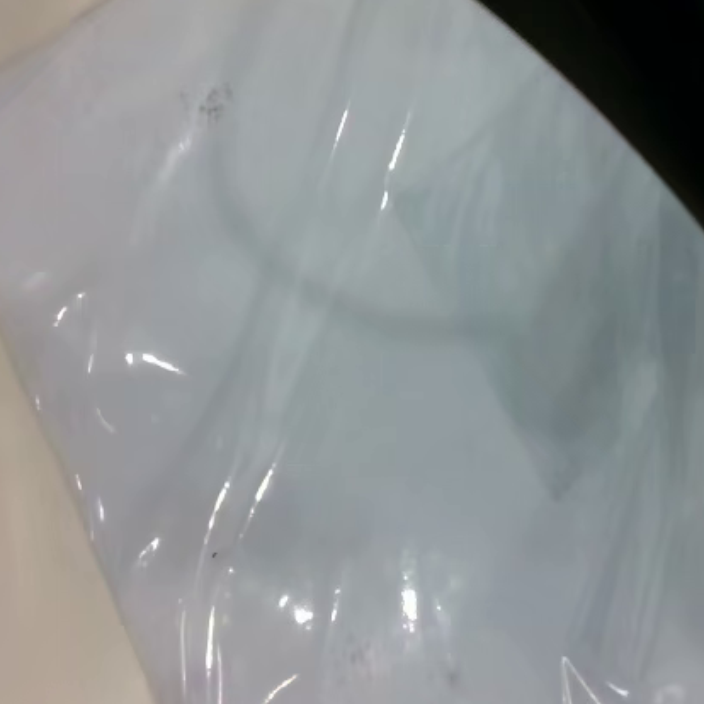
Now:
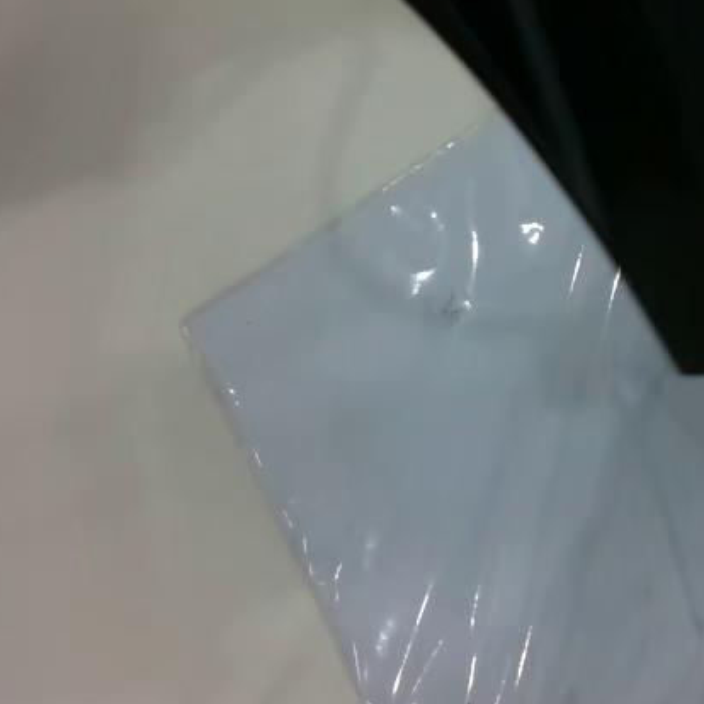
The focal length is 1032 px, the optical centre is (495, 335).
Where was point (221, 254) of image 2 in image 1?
[90, 179]
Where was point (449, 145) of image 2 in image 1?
[369, 41]
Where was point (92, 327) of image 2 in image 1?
out of view
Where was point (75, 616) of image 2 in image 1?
out of view
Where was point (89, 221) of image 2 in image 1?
out of view
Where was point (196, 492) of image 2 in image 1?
[68, 474]
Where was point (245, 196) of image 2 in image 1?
[117, 107]
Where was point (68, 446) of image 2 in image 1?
out of view
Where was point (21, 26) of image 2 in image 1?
out of view
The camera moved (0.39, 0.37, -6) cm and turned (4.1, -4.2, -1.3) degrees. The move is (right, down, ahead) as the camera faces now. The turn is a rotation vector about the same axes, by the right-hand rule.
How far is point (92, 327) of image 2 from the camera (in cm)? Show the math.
In image 1: out of view, so can't triangulate
Estimated depth ≈ 38.4 cm
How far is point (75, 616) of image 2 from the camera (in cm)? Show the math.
In image 1: out of view, so can't triangulate
Estimated depth ≈ 34.8 cm
